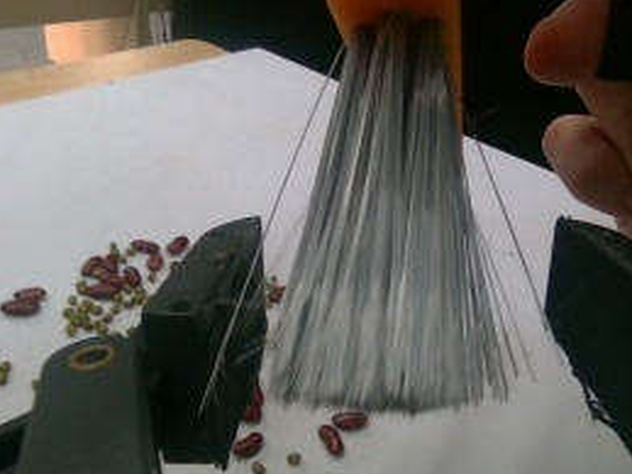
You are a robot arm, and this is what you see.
camera depth of the spot at (52, 23):
157.4 cm.
the spot at (603, 433) distance to camera:
24.3 cm.
additional distance the spot at (530, 313) beyond the spot at (230, 335):
22.8 cm.
depth of the spot at (257, 128):
45.8 cm.
the spot at (69, 392) depth from viewpoint:
6.6 cm.
distance camera to the spot at (169, 167):
38.6 cm.
line length the spot at (69, 392) to the spot at (603, 433):
25.6 cm.
direct distance the spot at (530, 313)–the spot at (257, 128):
27.0 cm.
